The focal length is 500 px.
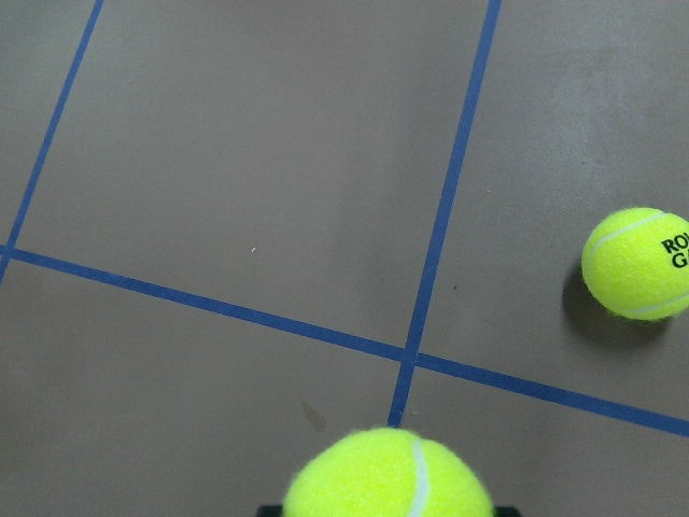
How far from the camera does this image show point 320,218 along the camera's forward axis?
40.5 centimetres

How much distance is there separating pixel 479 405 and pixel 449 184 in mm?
165

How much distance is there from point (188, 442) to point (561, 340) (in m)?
0.290

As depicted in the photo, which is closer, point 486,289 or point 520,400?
point 520,400

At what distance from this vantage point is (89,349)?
0.430m

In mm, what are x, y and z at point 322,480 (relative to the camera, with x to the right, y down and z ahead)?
(-6, 65, 144)

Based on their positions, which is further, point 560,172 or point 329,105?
point 329,105

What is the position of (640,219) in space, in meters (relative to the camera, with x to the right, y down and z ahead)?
(0.174, -0.022, 0.292)

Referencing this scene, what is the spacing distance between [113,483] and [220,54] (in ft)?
1.263

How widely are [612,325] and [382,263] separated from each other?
0.165 m

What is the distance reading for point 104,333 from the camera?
43.0 centimetres

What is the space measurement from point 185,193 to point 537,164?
0.967 feet

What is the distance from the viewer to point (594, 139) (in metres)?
0.366

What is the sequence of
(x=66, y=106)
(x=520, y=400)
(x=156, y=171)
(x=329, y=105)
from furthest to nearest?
(x=66, y=106), (x=156, y=171), (x=329, y=105), (x=520, y=400)

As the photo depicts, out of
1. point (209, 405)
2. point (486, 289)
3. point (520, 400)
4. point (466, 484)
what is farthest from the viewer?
point (209, 405)

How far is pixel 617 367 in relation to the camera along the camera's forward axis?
1.082ft

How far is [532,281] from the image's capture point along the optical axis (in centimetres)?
35.5

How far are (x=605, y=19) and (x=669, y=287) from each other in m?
0.227

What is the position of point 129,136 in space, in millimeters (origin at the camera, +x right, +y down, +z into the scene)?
(-204, -114, 471)

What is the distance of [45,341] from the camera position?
0.443m

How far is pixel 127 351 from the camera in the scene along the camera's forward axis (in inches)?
16.59

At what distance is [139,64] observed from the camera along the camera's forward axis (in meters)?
0.488

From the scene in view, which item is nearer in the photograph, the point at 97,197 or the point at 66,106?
the point at 97,197
